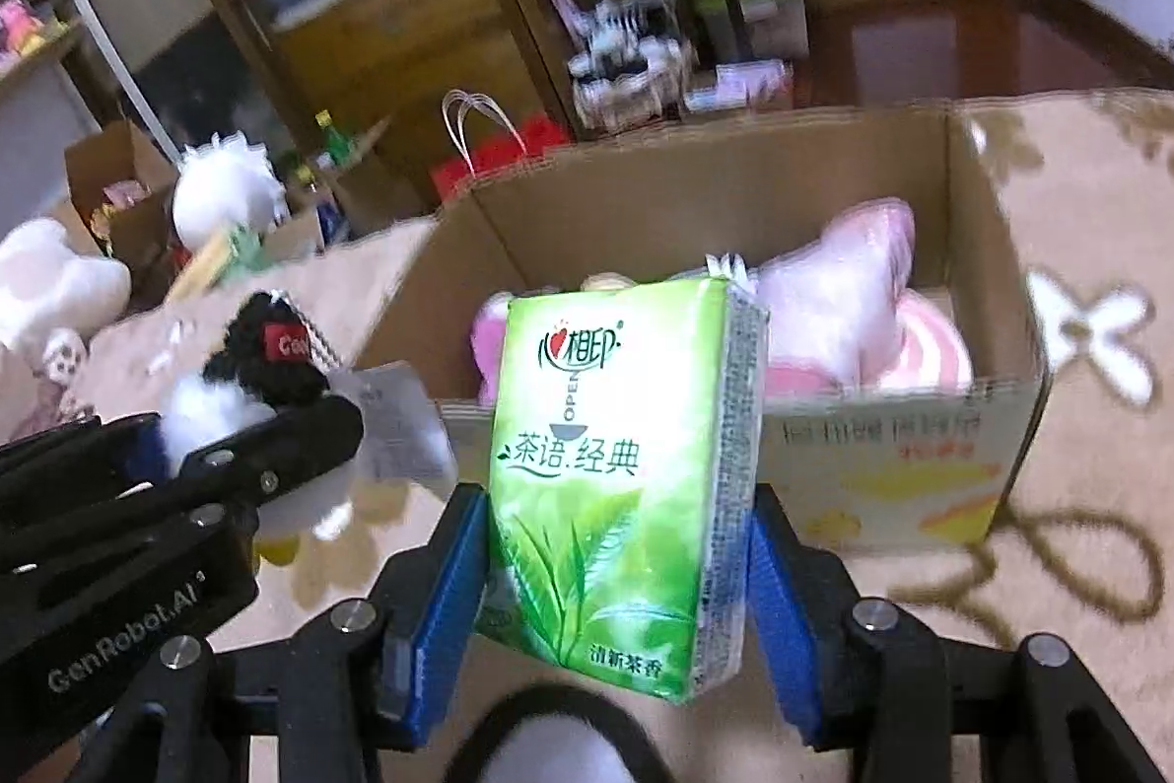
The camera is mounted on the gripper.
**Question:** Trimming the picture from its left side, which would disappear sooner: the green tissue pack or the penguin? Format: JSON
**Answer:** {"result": "the penguin"}

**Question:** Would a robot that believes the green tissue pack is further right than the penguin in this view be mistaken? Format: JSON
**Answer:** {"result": "no"}

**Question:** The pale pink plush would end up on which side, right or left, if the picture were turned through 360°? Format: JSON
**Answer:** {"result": "right"}

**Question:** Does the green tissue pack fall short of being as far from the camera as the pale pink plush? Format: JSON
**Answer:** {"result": "yes"}

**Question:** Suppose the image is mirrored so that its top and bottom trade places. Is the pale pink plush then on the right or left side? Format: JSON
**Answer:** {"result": "right"}

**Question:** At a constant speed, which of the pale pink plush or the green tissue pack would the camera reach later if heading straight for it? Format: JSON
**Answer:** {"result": "the pale pink plush"}

